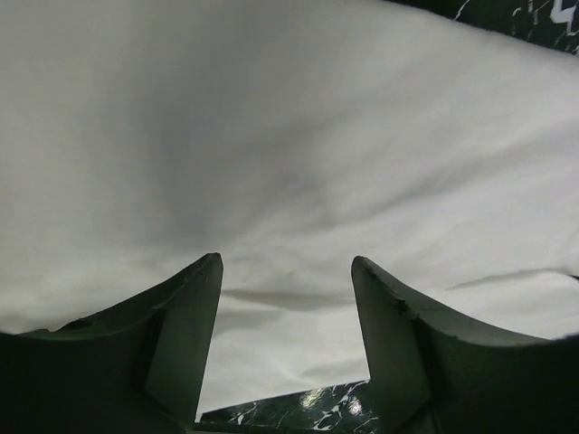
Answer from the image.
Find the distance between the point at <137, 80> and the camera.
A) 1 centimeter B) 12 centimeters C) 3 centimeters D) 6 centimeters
B

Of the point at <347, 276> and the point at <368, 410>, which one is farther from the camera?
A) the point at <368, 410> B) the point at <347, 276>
A

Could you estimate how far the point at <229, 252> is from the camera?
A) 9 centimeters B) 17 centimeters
B

